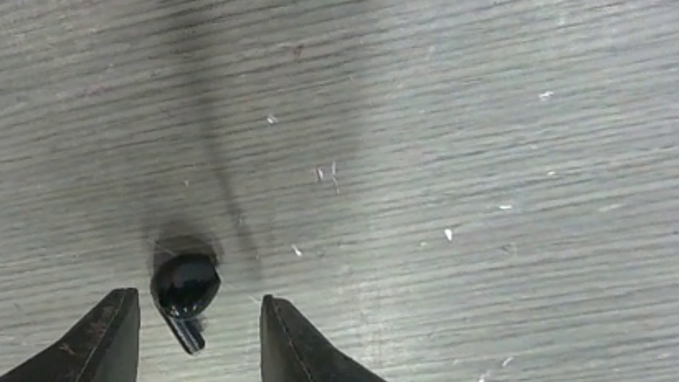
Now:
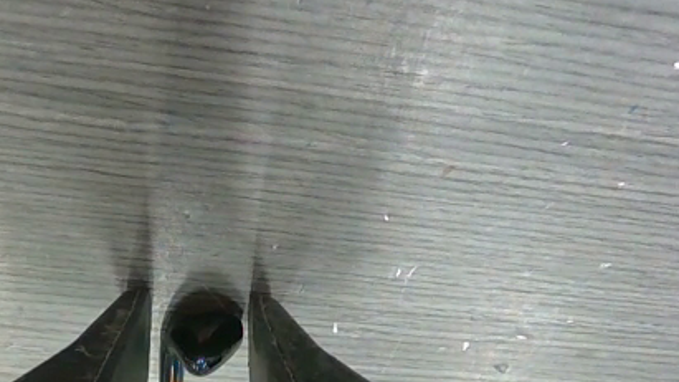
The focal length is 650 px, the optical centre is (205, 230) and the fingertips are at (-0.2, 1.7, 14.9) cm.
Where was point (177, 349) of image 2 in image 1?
[169, 312]
